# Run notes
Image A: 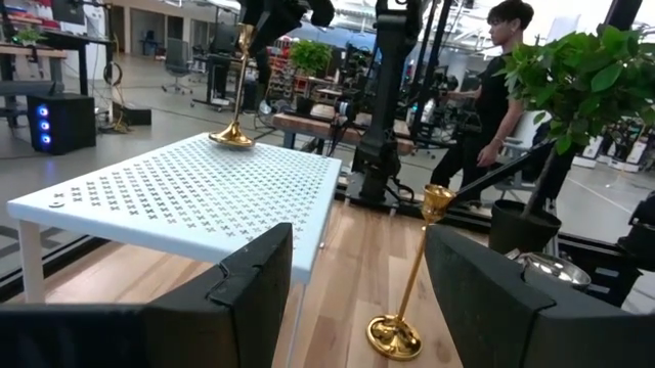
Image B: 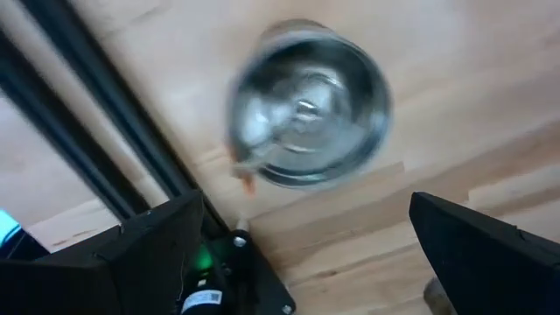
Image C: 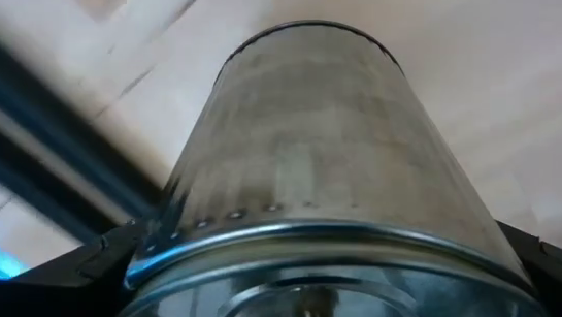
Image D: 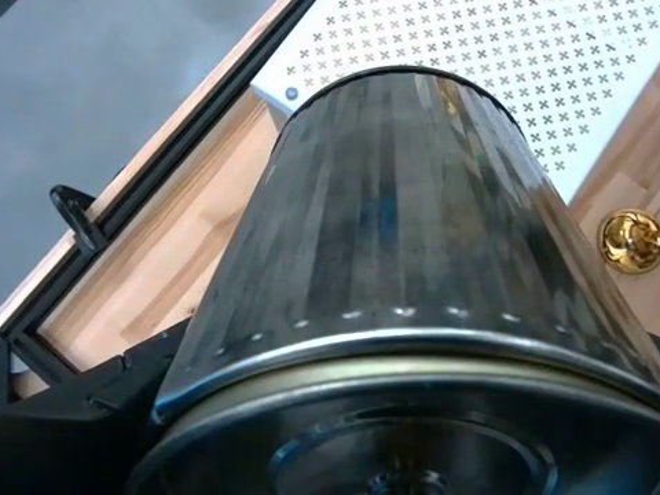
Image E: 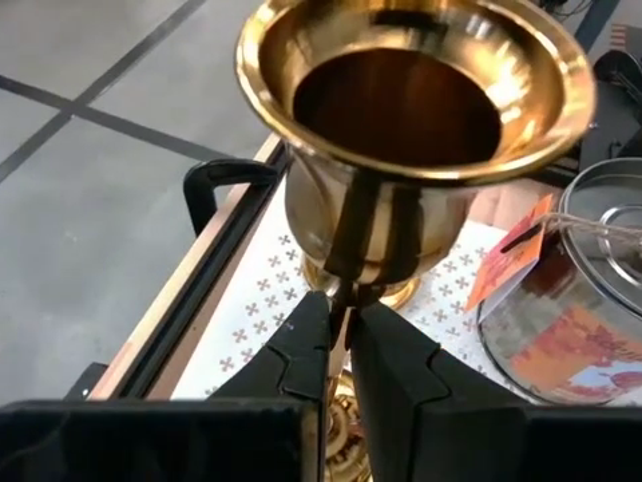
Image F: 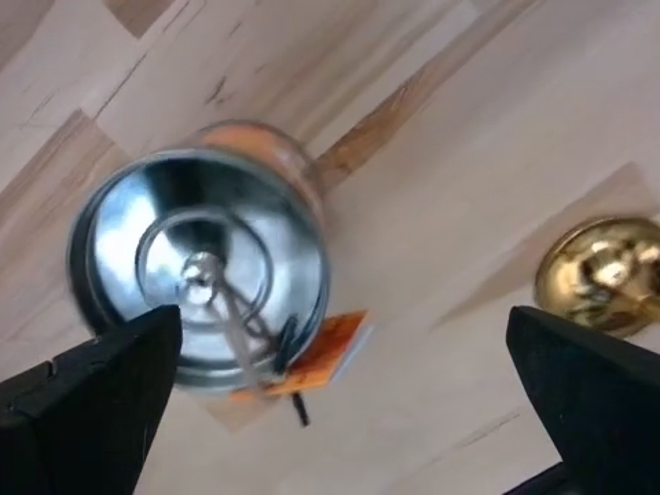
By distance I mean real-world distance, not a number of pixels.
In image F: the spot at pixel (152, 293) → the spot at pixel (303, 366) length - 0.05 meters
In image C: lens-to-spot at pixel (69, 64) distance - 0.17 meters
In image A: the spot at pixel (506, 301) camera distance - 0.07 meters
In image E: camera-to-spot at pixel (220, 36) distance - 2.13 meters
